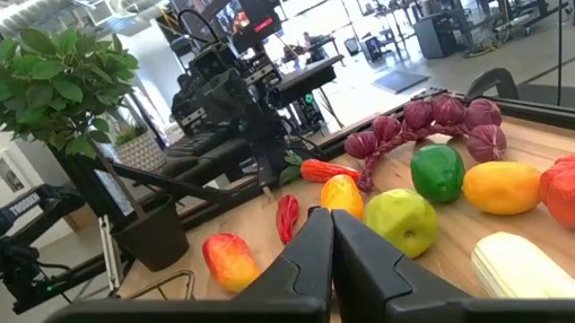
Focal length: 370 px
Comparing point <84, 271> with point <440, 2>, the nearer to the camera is point <84, 271>.
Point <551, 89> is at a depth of two hundred seventy-four centimetres.
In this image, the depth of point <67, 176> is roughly seventy-three centimetres.
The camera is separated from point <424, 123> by fifty-nine centimetres.
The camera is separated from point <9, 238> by seventy-five centimetres.
